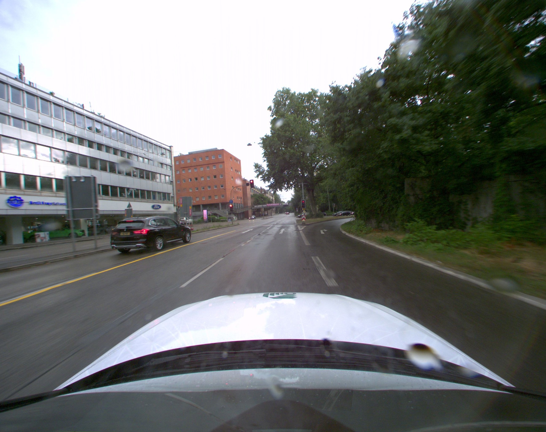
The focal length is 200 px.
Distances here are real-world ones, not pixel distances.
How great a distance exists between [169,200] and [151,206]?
5124 mm

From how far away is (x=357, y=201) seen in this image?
1730 centimetres

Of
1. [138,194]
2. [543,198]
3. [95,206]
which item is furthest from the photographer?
[138,194]

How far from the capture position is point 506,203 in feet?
22.7

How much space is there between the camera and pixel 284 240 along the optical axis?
38.3ft

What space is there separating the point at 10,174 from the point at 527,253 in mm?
38937

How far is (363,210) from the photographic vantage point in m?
16.2

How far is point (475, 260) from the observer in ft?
16.7

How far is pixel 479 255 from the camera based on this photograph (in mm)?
5073

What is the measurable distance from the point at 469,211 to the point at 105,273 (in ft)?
48.3

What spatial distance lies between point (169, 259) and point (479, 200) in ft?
44.0

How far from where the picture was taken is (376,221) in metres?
16.0

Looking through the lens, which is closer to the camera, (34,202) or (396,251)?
(396,251)

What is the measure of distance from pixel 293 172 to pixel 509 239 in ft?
99.2

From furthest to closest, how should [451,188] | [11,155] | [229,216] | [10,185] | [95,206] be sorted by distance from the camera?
[229,216], [10,185], [11,155], [95,206], [451,188]

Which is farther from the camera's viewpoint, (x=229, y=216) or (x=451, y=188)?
(x=229, y=216)

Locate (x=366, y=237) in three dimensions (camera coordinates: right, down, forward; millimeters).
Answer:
(4889, 1213, 11118)

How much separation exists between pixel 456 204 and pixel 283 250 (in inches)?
357

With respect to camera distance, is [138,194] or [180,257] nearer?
[180,257]

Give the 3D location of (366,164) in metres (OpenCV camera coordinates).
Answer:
(4.68, -2.59, 10.70)

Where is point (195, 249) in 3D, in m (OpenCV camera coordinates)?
(-3.75, 1.58, 9.38)

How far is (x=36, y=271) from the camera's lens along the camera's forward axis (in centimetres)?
652

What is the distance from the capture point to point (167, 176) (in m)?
41.5
